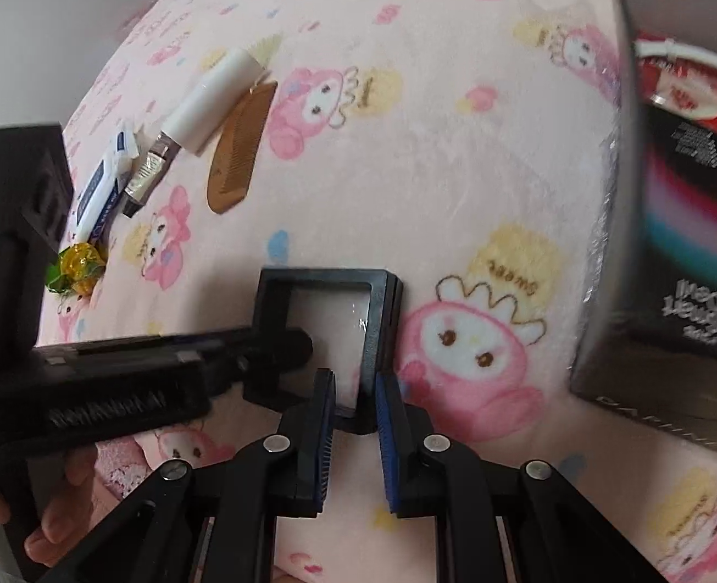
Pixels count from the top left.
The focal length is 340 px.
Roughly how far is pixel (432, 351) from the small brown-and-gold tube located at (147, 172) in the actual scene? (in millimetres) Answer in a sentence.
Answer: The Euclidean distance from pixel (432, 351) to the small brown-and-gold tube located at (147, 172) measures 304 mm.
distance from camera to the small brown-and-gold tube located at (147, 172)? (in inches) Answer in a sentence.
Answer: The small brown-and-gold tube located at (147, 172) is at a depth of 10.6 in.
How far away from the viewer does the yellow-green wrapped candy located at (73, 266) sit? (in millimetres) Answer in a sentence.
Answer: Relative to the camera, the yellow-green wrapped candy located at (73, 266) sits at a depth of 257 mm.
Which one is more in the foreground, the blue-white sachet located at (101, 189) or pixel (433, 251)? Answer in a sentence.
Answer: Of the two, the blue-white sachet located at (101, 189) and pixel (433, 251), the one nearest the camera is pixel (433, 251).
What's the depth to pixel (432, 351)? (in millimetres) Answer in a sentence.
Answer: The camera is separated from pixel (432, 351) by 140 mm.
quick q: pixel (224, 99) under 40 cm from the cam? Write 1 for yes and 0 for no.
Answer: 1
